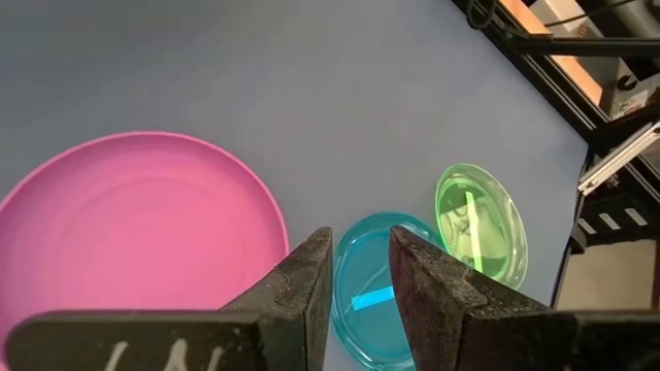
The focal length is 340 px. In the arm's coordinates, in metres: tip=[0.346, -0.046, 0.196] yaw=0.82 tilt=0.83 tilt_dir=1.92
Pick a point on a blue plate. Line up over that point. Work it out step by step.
Blue plate: at (367, 324)
Going straight down, the gripper lands at: (241, 289)
Error right in the picture: about 0.113 m
Error up in the picture: about -0.027 m
Picture right, in the arm's axes = (cos(yaw), sin(yaw)) = (cos(0.82), sin(0.82)) = (0.682, 0.731)
Picture up, in the arm's axes = (-sin(yaw), cos(yaw)) = (-0.731, 0.682)
Move = error right * picture right + error up * picture up = 0.113 * (0.682, 0.731) + (-0.027) * (-0.731, 0.682) = (0.097, 0.064) m
Goal = tip + move = (0.346, -0.046) + (0.097, 0.064) = (0.443, 0.018) m
Length of the move = sqrt(0.097^2 + 0.064^2) = 0.116 m
Lined up to begin with (within 0.02 m)? 0.116 >= 0.02, so no
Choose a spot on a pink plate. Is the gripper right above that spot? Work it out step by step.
Pink plate: at (142, 228)
Going straight down, the gripper lands at: (241, 289)
Error right in the picture: about -0.079 m
Error up in the picture: about 0.040 m
Picture right, in the arm's axes = (cos(yaw), sin(yaw)) = (cos(0.82), sin(0.82)) = (0.682, 0.731)
Picture up, in the arm's axes = (-sin(yaw), cos(yaw)) = (-0.731, 0.682)
Move = error right * picture right + error up * picture up = -0.079 * (0.682, 0.731) + 0.040 * (-0.731, 0.682) = (-0.083, -0.030) m
Goal = tip + move = (0.346, -0.046) + (-0.083, -0.030) = (0.263, -0.076) m
Length of the move = sqrt((-0.083)^2 + (-0.030)^2) = 0.088 m
Lined up (within 0.02 m)? 0.088 >= 0.02, so no
